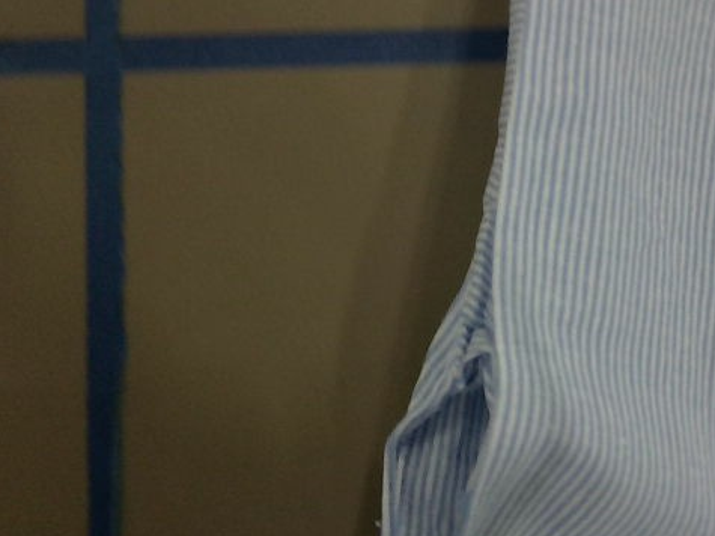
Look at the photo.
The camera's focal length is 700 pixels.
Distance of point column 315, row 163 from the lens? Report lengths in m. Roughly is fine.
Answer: 0.20 m
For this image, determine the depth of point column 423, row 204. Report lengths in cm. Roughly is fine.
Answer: 20 cm
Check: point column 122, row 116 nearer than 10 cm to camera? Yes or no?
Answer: No
